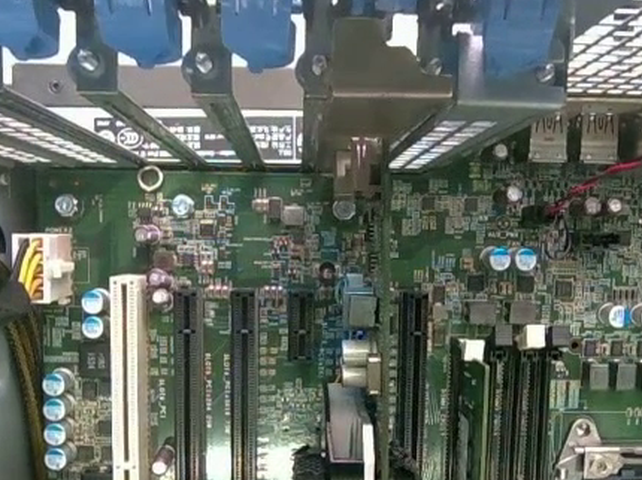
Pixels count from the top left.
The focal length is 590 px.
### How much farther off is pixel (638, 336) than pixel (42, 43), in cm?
approximately 12.1cm

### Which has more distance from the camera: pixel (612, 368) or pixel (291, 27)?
pixel (612, 368)

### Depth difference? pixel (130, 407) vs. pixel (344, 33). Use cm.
approximately 9.5cm

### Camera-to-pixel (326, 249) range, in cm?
approximately 21.6cm

